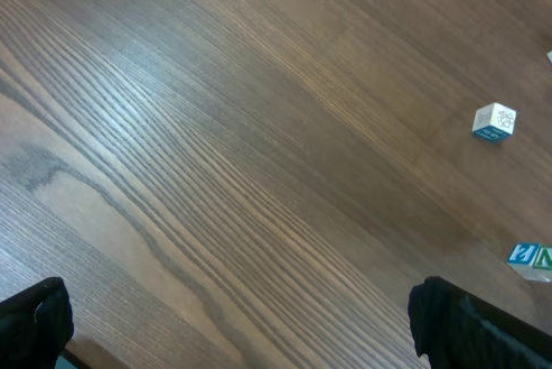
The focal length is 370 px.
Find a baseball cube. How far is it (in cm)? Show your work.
Position in the image: (495, 117)
Edge pixels: (490, 141), (498, 103)
Apparent size = √((498 - 490)² + (141 - 103)²) = 39 px
Real size ≈ 4.7 cm
Depth = focal length · real size / apparent size = 370 · 4.7 / 39 = 44.6 cm
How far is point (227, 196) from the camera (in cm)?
38.0
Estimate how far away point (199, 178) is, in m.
0.379
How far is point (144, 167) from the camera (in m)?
0.372
